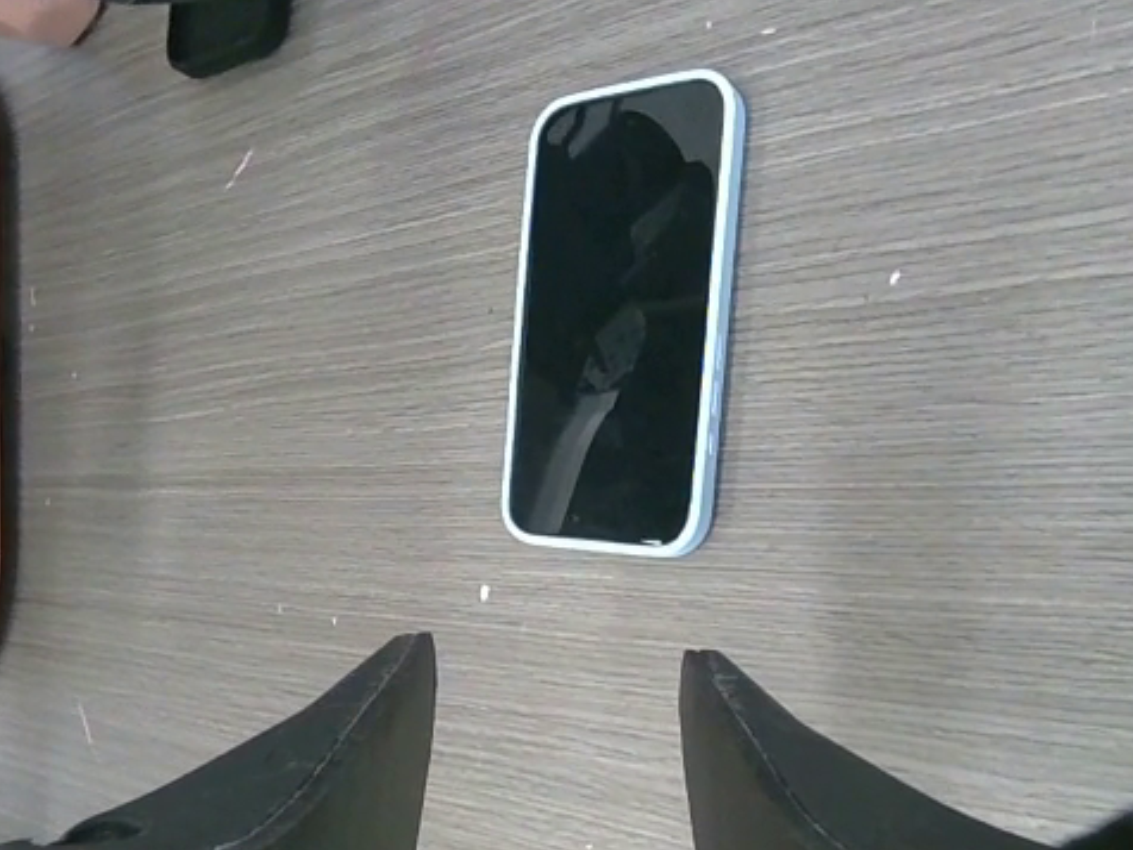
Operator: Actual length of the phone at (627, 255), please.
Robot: 15.0cm
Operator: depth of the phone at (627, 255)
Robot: 29.8cm
